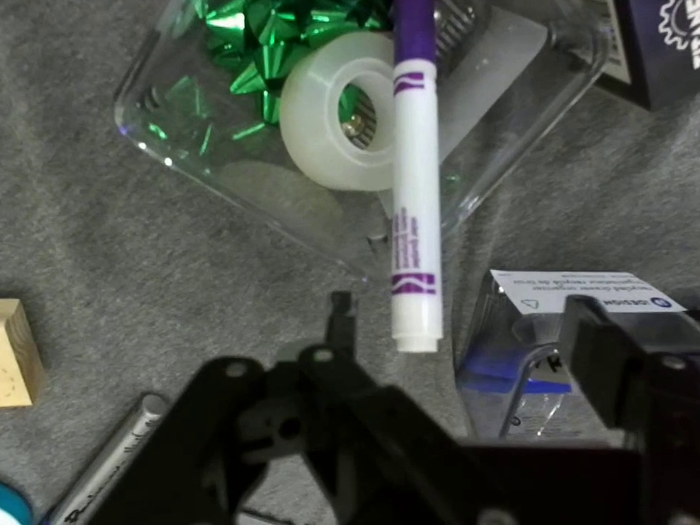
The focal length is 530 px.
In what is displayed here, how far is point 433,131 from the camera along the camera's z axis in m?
0.17

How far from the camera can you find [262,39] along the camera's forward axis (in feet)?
0.61

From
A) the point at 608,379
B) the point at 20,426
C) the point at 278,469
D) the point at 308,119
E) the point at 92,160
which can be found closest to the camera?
the point at 608,379

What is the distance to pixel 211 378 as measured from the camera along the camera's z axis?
111 mm

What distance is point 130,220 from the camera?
0.796 ft

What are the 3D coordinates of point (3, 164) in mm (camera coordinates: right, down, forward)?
(-141, -40, 224)

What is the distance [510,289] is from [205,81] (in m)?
0.16

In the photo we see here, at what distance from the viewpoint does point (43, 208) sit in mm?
235

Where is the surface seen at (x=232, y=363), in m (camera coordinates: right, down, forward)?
(-0.025, 0.021, 0.114)

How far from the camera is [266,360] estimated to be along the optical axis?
0.966ft

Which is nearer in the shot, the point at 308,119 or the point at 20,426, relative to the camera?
the point at 308,119

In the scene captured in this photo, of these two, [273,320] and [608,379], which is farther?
[273,320]

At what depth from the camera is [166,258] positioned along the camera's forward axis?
25.5 centimetres

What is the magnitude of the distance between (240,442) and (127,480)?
0.088 feet

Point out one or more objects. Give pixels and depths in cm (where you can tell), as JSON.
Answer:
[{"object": "clear plastic organizer", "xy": [560, 292]}, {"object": "green bow", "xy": [267, 43], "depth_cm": 18.6}, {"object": "white marker", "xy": [416, 160], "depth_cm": 16.5}]

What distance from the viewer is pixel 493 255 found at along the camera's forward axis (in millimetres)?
272

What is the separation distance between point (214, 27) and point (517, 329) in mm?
170
